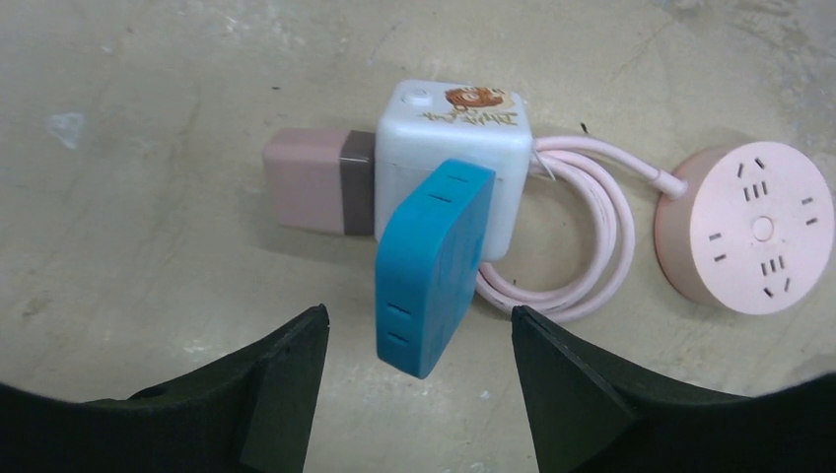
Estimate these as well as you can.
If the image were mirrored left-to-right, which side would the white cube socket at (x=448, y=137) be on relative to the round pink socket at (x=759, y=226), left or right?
right
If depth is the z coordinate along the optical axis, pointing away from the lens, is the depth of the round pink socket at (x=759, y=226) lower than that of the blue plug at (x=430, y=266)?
no
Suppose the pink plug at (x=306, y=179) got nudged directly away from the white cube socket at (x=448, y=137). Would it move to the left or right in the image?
left
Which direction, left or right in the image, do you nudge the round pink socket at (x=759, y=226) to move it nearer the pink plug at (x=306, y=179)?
left
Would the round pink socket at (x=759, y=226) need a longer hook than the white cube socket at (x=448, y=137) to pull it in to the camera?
yes
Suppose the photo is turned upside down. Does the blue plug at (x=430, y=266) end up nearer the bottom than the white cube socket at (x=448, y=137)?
no
